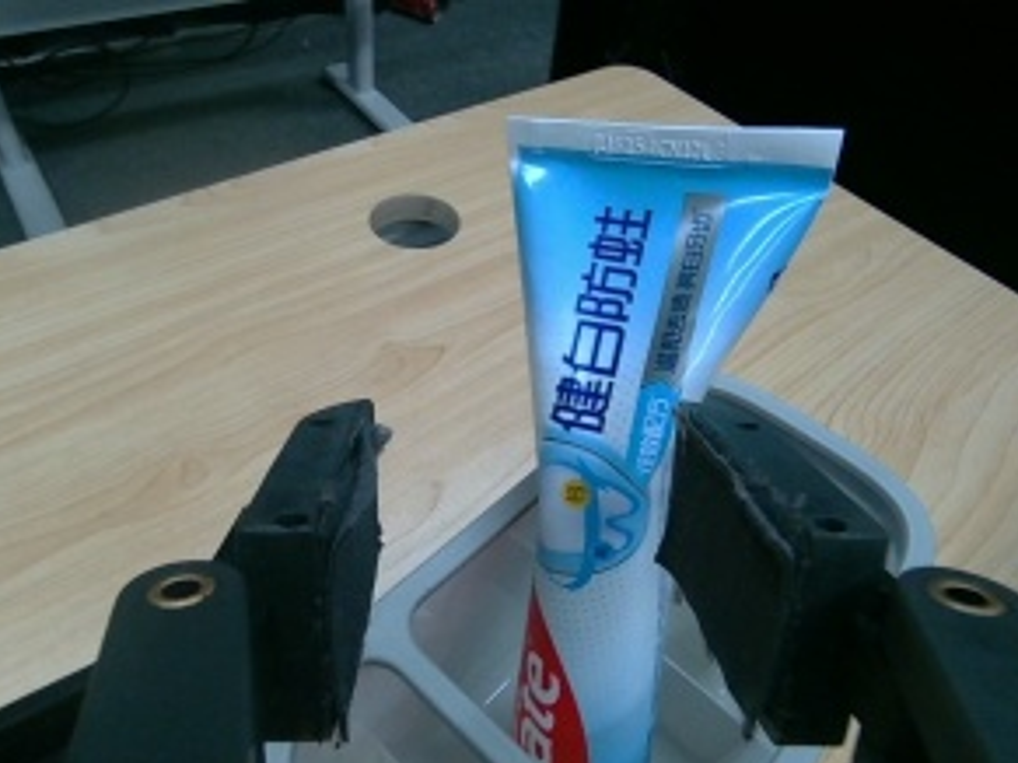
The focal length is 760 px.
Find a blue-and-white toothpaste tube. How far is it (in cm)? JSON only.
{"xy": [666, 211], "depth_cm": 13.6}
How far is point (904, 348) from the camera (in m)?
0.378
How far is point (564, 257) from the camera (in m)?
0.143
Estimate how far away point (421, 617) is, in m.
0.152
